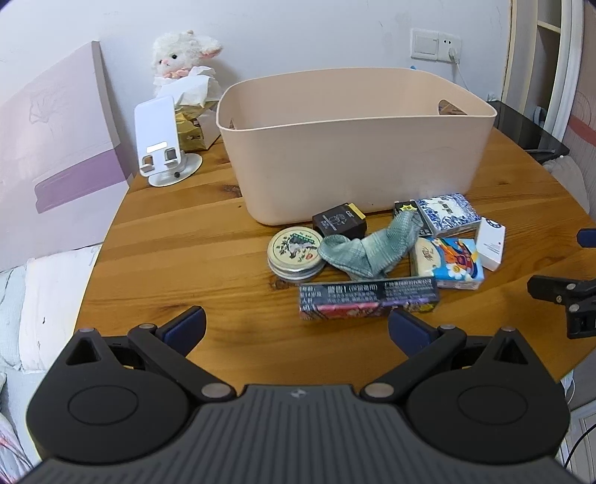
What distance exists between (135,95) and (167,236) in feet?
1.662

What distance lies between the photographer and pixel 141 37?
44.0 cm

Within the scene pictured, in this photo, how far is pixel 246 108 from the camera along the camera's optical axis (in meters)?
0.350

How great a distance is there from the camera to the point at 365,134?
0.681 feet

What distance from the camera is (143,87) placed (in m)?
0.534

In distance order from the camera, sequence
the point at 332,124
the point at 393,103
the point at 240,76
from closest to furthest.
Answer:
1. the point at 332,124
2. the point at 393,103
3. the point at 240,76

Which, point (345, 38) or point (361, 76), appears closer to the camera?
point (361, 76)

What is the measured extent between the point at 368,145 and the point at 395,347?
16.2cm

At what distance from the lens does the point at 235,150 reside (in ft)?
0.719

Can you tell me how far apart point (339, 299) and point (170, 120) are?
1.100ft

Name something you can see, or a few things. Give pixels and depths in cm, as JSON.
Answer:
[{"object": "round knotty-pine wooden worktop", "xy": [179, 253], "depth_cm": 28.4}, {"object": "crumpled green cloth", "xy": [369, 248], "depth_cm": 19.5}, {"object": "long dark carton", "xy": [369, 296], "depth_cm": 20.2}, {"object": "white plush lamb", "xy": [179, 56], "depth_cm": 42.8}, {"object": "large beige plastic tub", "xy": [354, 138], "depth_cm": 20.9}, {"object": "white phone stand", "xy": [164, 149], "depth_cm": 34.6}]

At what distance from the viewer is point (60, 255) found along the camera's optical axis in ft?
2.182

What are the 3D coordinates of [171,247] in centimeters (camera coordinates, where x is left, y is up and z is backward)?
(14.5, -0.5, -29.2)

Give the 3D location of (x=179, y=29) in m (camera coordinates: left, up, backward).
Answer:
(0.276, 0.491, -0.455)

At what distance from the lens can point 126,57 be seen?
0.463 meters

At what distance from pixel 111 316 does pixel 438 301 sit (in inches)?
12.00

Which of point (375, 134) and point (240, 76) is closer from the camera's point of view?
point (375, 134)

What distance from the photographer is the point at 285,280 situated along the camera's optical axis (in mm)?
239
